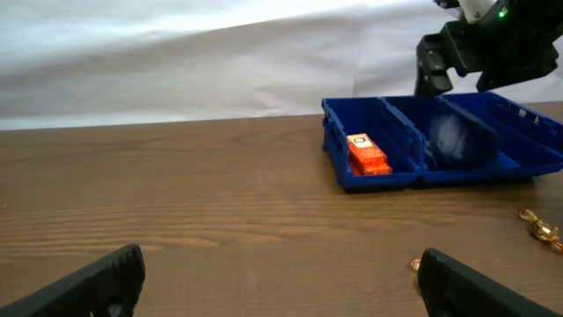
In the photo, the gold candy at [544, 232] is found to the right of the gripper.
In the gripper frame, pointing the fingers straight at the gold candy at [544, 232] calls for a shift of 11.1 in right and 5.3 in down.
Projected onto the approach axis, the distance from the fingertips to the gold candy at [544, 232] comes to 7.4 in.
